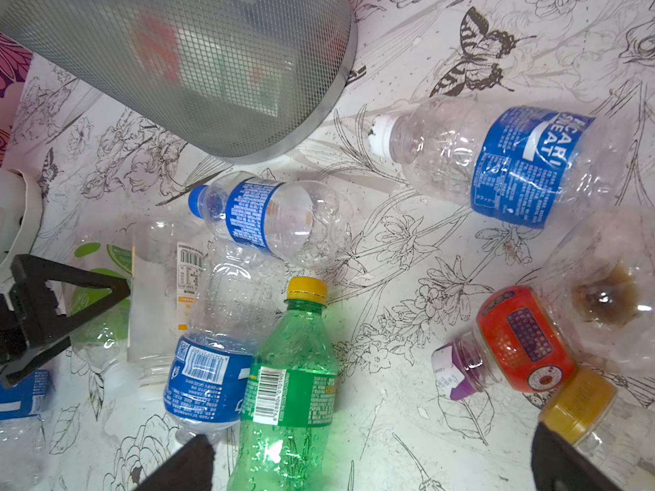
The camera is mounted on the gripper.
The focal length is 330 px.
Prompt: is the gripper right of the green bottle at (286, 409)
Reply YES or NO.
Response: YES.

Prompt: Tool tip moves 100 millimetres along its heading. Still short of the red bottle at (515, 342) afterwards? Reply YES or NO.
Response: NO.

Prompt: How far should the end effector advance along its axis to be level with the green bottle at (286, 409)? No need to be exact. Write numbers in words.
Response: Eighty-three millimetres.

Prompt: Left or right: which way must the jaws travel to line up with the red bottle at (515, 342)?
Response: Right.

